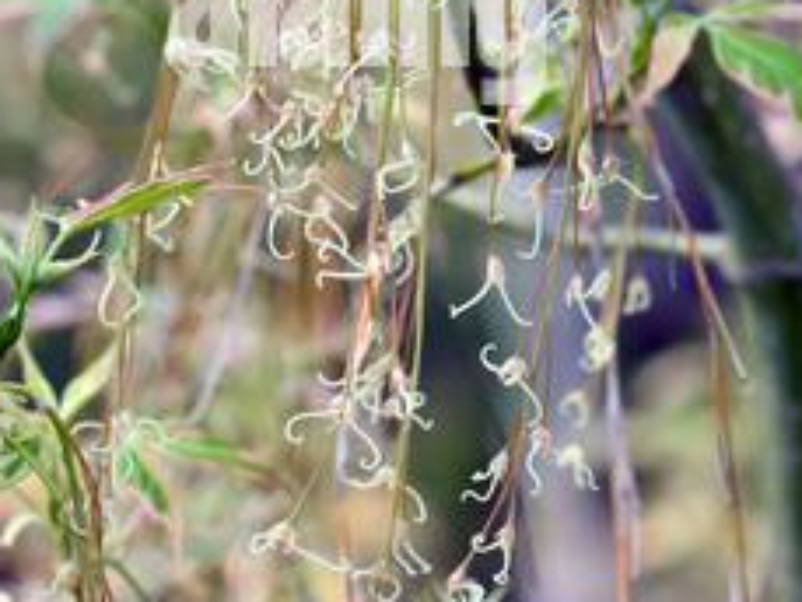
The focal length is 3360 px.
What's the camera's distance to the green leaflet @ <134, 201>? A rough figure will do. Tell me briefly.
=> Roughly 21 inches from the viewpoint.
